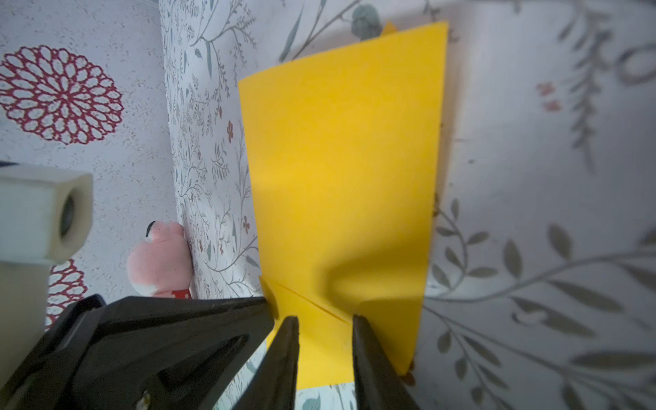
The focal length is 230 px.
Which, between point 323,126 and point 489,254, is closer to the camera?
point 489,254

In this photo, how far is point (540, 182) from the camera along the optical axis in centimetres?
5.1

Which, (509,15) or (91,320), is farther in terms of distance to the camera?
(91,320)

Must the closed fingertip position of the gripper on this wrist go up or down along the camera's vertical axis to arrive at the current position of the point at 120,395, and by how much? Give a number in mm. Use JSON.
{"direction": "down", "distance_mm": 22}

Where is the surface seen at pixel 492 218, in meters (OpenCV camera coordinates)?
(0.042, 0.005, 0.058)

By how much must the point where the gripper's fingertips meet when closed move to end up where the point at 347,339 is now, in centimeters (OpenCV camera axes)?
(1.0, 0.7, 0.7)

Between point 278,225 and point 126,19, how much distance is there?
2.190ft

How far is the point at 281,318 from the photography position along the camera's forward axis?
13.5cm

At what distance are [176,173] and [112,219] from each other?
192 millimetres

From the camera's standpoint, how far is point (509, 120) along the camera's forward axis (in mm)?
54

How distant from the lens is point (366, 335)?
0.264ft

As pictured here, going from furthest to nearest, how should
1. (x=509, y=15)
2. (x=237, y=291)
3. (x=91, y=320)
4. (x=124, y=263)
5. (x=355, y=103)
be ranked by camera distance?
(x=124, y=263) → (x=237, y=291) → (x=91, y=320) → (x=355, y=103) → (x=509, y=15)

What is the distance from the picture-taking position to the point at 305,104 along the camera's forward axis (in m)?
0.095

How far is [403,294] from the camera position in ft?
0.259

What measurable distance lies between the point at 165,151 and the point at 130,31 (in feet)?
0.800

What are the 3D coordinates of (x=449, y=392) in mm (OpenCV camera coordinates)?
(38, 56, 71)

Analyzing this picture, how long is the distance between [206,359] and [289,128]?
0.132m

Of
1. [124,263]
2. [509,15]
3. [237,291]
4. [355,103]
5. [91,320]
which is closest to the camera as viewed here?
[509,15]

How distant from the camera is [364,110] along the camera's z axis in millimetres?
78

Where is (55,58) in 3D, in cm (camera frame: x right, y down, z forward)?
(-51.7, -25.1, 43.6)

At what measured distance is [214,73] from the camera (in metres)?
0.224

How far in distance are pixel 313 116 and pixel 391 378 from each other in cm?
8.6

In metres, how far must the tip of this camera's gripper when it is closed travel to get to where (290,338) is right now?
0.019

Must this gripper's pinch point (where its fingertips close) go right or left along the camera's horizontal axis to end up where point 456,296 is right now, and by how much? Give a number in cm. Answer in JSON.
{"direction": "right", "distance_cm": 3.9}

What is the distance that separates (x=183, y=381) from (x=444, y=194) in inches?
6.35

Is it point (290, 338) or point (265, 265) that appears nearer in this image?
point (290, 338)

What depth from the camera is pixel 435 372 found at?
0.242ft
